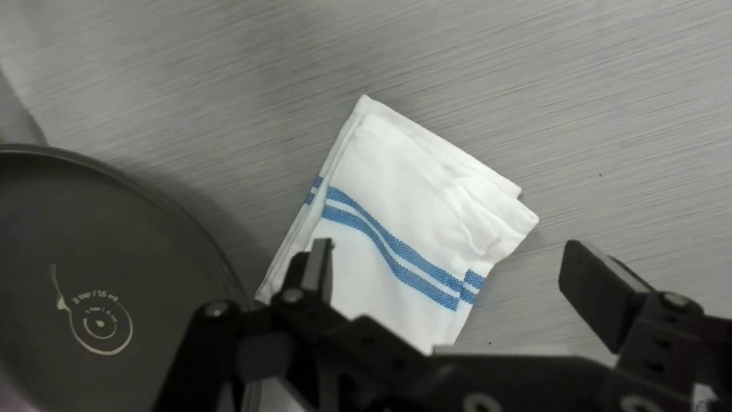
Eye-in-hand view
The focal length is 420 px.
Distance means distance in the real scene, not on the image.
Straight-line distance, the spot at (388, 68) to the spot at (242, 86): 105 millimetres.
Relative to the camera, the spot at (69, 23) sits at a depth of 301 millimetres.
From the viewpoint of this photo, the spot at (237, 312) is 111 millimetres away.
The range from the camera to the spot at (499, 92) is 287 millimetres.
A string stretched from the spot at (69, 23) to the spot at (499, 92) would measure 309 millimetres.
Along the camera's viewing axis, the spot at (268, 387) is 369 millimetres out.
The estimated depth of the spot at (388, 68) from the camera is 289 millimetres.
